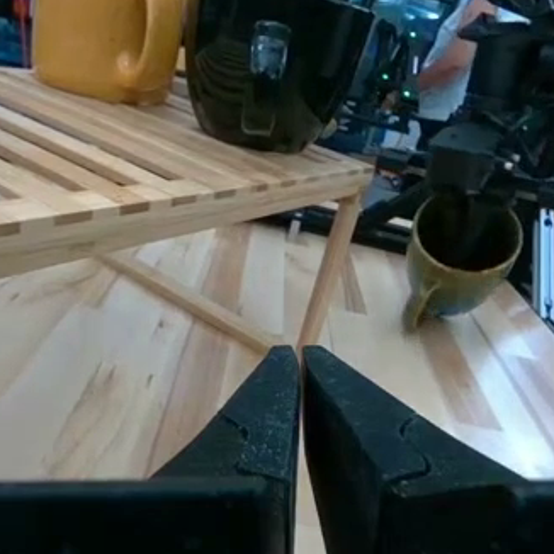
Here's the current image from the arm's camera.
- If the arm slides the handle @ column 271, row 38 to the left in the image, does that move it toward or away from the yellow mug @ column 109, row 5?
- Toward
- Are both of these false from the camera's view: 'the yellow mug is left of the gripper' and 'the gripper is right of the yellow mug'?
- No
